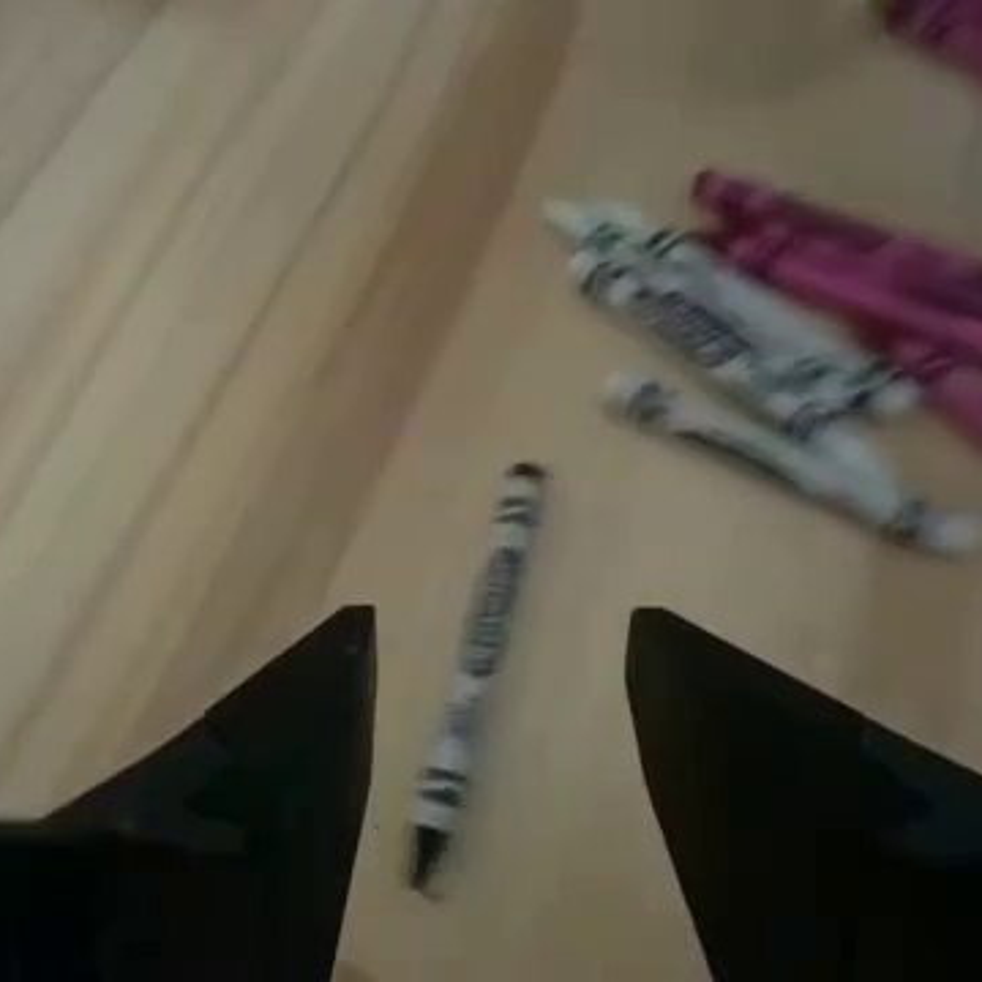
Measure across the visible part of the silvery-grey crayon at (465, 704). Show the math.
Actual span ≈ 9.3 cm
Edge pixels: (415, 887), (533, 464)
Apparent span = √((533 - 415)² + (887 - 464)²) = 439 px
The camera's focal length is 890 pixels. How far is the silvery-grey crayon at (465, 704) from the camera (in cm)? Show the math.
Depth = focal length × actual span / apparent span = 890 × 9.3 / 439 = 18.9 cm
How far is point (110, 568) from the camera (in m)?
0.210
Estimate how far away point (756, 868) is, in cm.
7.5
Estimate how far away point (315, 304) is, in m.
0.236
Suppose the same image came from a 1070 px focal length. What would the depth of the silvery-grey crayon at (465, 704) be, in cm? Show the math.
Depth = focal length × actual span / apparent span = 1070 × 9.3 / 439 = 22.7 cm
